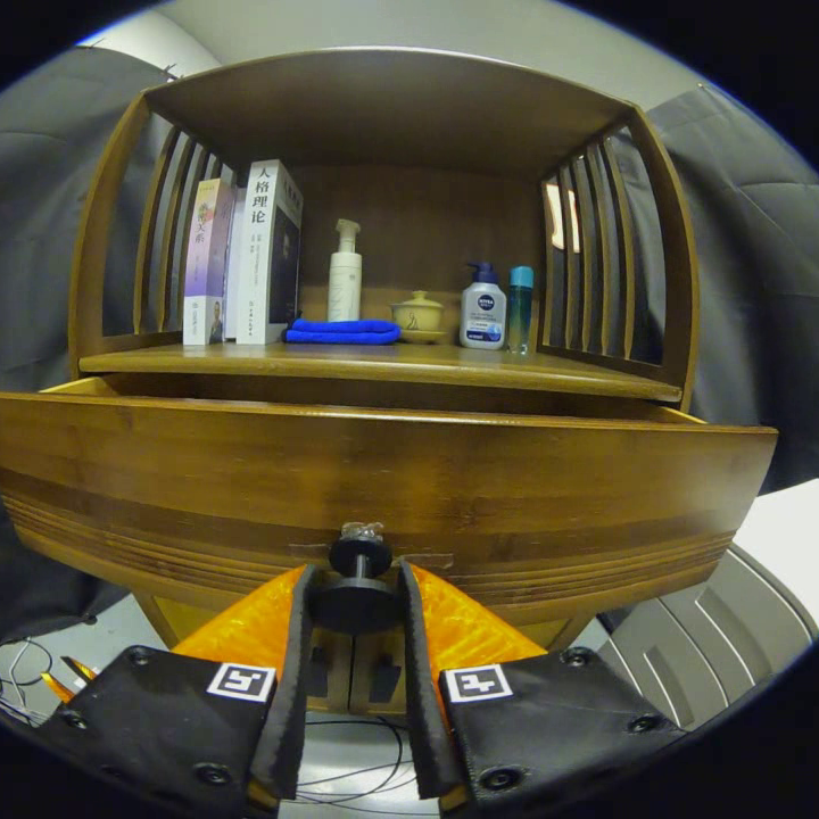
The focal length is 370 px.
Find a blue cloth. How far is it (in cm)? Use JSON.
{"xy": [309, 331], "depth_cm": 40.7}
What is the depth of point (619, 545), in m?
0.16
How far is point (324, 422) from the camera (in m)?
0.14
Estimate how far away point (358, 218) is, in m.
0.50
